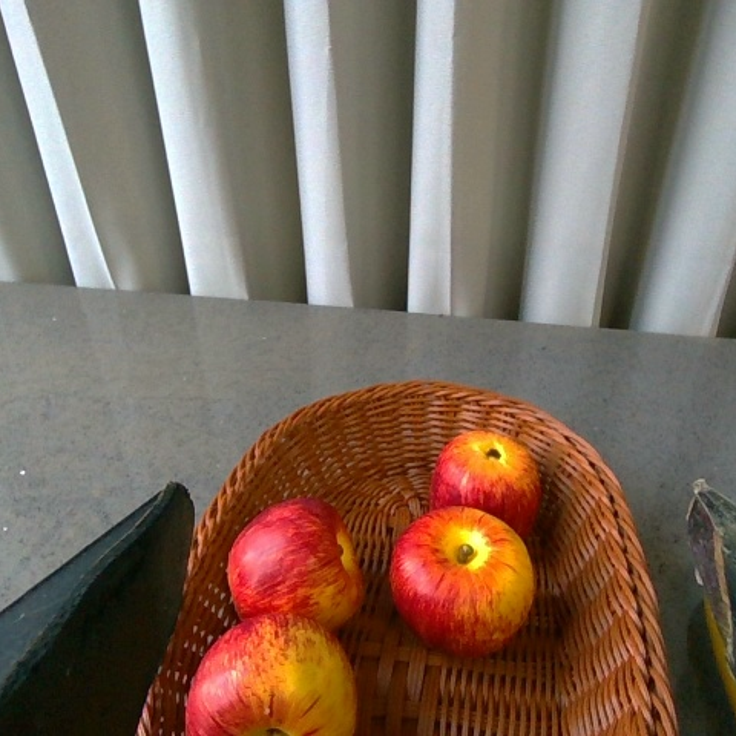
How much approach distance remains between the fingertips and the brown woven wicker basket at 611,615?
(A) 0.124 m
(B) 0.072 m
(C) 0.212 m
A
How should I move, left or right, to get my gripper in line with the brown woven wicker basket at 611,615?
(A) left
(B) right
B
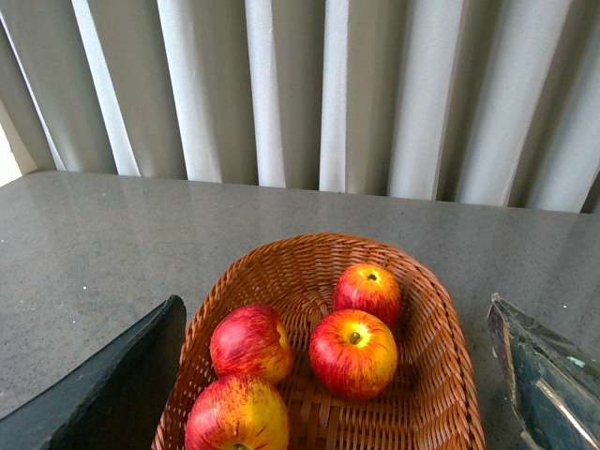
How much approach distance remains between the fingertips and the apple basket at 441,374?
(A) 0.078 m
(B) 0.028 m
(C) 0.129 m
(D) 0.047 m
C
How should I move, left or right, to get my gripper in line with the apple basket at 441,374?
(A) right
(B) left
A
